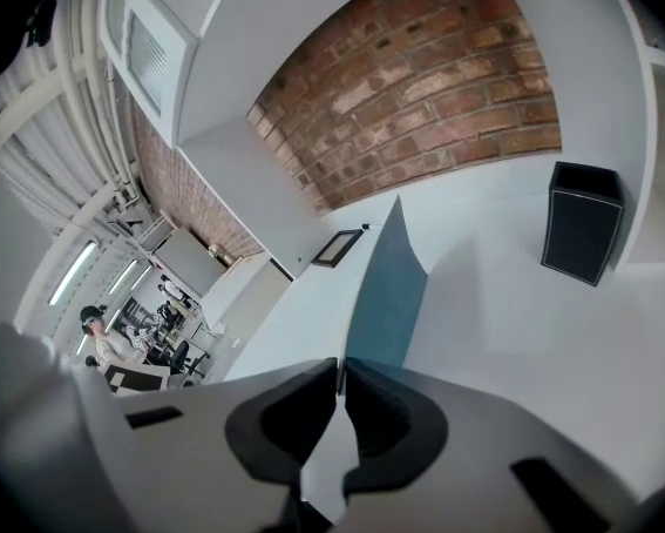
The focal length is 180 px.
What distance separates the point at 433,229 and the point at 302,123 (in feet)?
1.668

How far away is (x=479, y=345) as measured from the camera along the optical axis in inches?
6.33

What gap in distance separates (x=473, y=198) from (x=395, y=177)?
0.759ft

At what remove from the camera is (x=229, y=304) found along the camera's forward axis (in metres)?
0.936

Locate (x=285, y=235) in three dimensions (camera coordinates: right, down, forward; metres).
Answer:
(-0.150, -0.100, 0.556)

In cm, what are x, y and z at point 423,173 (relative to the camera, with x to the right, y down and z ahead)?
(25.2, -26.3, 42.8)

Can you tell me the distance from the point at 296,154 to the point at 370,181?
28.8 cm

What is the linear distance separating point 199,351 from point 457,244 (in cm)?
389.8

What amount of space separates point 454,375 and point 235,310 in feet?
3.476

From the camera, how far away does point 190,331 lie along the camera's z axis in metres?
3.111

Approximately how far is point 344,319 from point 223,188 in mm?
458

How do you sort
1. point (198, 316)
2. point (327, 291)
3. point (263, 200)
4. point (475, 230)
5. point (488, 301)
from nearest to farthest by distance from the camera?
point (488, 301) → point (475, 230) → point (327, 291) → point (263, 200) → point (198, 316)

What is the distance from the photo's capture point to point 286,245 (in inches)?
21.94

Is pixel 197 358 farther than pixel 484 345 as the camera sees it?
Yes

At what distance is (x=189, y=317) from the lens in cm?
351.5

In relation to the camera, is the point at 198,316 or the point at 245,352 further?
the point at 198,316

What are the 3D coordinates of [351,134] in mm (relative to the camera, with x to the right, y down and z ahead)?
(50, -382, 445)

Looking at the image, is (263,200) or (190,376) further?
(190,376)

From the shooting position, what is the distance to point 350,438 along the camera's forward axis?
0.169 m

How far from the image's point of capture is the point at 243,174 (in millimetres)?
462

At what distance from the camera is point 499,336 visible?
5.95 inches

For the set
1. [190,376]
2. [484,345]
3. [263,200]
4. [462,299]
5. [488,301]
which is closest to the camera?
[484,345]

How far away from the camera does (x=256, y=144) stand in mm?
489
